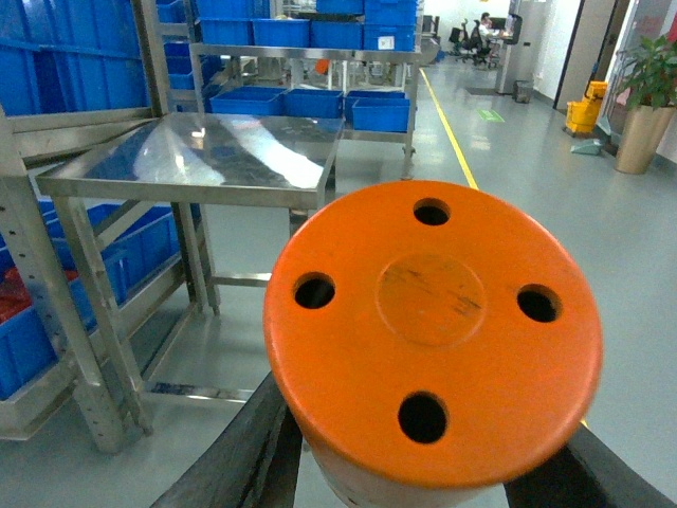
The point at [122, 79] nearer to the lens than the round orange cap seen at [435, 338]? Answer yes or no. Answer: No.
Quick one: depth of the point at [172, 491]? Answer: The depth is 2.5 inches.
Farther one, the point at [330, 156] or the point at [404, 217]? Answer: It's the point at [330, 156].
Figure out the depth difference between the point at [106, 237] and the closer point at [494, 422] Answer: By about 34.5 inches.
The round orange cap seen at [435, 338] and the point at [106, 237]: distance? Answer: Approximately 40.8 inches.
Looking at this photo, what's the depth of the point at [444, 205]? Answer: It's roughly 2.7 inches from the lens.
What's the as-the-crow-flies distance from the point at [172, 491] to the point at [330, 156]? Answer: The distance is about 37.6 inches.
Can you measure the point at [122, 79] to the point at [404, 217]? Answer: Estimated: 54.5 inches.
